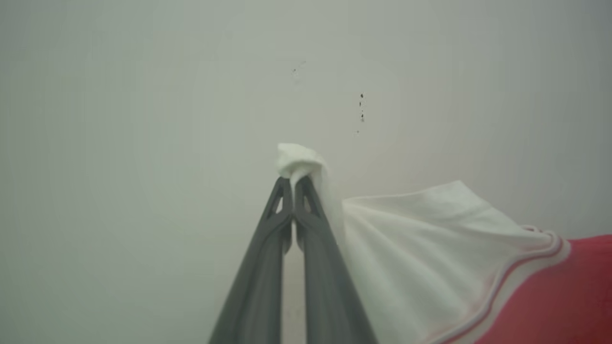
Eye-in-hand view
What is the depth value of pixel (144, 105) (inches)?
15 in
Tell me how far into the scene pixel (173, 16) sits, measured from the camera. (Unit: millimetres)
370 mm
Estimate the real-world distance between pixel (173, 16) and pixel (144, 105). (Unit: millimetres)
153 mm
